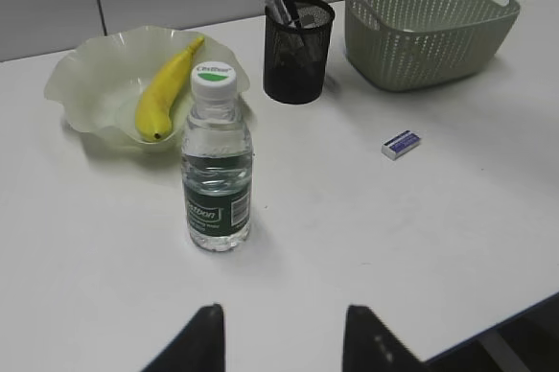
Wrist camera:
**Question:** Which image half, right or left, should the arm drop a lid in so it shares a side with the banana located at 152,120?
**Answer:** Left

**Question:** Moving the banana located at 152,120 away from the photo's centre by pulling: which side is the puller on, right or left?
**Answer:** Left

